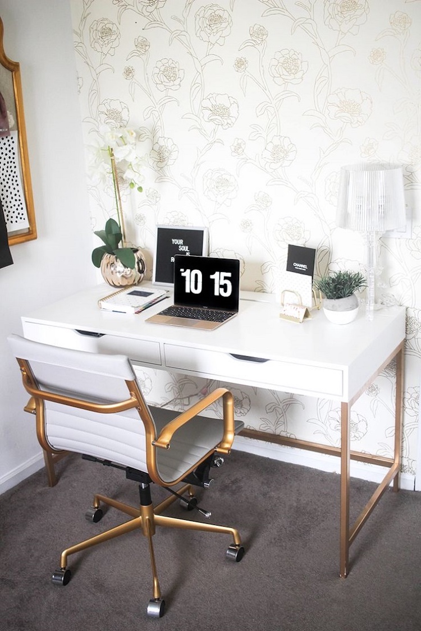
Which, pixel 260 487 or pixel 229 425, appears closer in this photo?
pixel 229 425

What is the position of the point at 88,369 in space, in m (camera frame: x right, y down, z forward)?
(-0.33, 0.15, 1.82)

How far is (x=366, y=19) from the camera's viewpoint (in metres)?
2.22

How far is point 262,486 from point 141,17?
1922 millimetres

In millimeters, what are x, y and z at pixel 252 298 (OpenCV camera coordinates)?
(167, -66, 2641)

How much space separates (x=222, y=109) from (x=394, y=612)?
1.85 metres

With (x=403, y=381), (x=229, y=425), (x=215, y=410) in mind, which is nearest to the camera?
(x=229, y=425)

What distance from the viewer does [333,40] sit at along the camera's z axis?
2297mm

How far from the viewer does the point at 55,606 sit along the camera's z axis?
2092mm

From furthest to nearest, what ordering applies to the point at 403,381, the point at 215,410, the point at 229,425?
the point at 215,410
the point at 403,381
the point at 229,425

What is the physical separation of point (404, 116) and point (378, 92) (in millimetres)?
122

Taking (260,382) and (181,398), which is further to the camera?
(181,398)

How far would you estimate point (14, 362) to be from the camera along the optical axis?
271 cm

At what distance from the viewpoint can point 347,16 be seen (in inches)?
88.7

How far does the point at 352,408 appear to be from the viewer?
2.63m

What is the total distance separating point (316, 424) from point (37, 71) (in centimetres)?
182

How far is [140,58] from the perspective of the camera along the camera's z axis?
2.70m

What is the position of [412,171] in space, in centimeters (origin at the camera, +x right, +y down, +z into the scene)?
(69, -49, 229)

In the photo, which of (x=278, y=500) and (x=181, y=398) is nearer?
(x=278, y=500)

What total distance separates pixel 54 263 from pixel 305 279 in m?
1.12

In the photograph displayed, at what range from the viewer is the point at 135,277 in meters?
2.81

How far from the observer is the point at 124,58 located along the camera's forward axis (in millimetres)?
2734

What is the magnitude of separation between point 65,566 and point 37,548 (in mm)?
227
